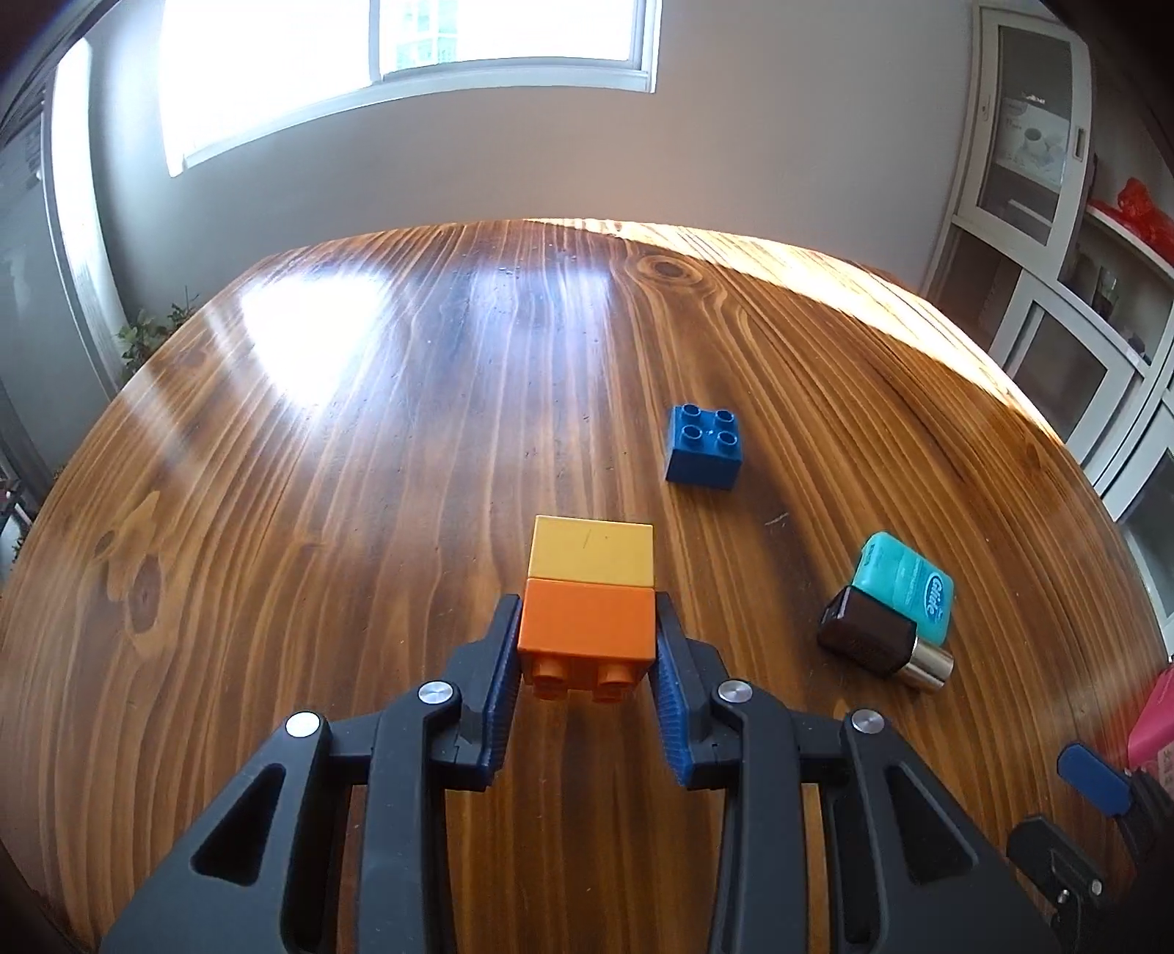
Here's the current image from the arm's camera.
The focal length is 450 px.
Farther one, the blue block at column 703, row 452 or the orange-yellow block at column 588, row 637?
the blue block
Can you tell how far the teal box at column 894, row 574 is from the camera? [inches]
5.8 inches
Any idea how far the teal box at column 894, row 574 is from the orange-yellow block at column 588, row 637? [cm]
13.4 centimeters
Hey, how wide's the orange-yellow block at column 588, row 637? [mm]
30 millimeters
